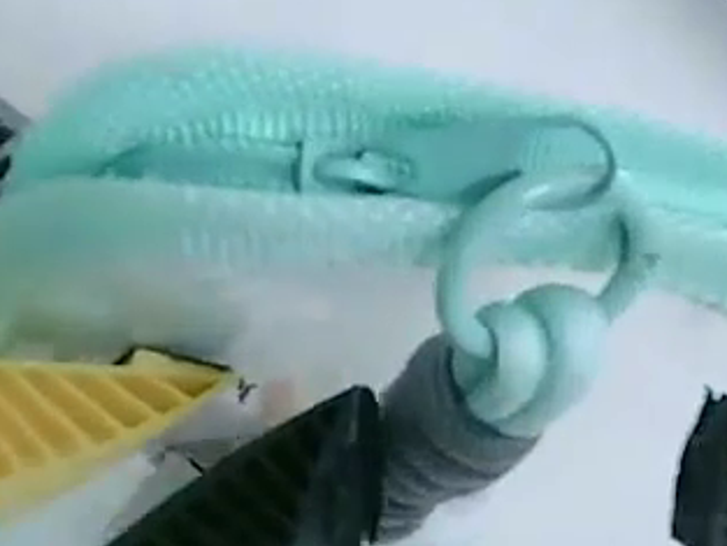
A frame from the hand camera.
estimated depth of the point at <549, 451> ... 35 cm
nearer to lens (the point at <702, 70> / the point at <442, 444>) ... the point at <442, 444>
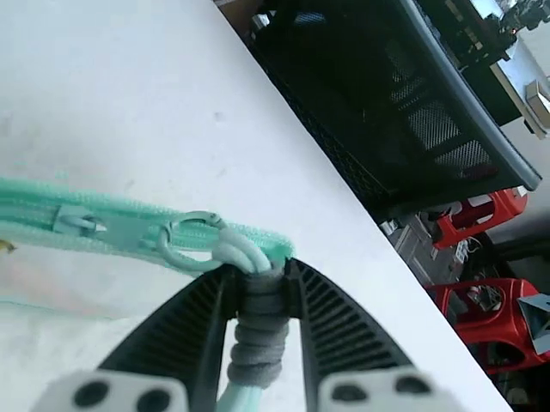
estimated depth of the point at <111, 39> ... 44 cm
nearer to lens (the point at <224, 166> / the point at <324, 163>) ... the point at <224, 166>
